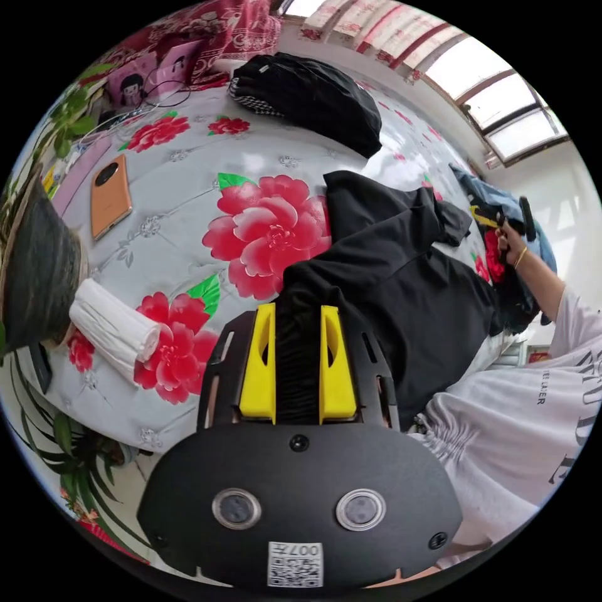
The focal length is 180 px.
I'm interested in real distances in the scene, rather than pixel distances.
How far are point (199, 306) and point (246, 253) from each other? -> roughly 0.086 m
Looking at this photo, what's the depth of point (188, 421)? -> roughly 0.156 m
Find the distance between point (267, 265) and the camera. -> roughly 0.214 m
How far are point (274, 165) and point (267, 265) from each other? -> roughly 0.181 m
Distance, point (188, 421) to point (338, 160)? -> roughly 0.493 m
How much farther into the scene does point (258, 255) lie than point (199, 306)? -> roughly 0.028 m
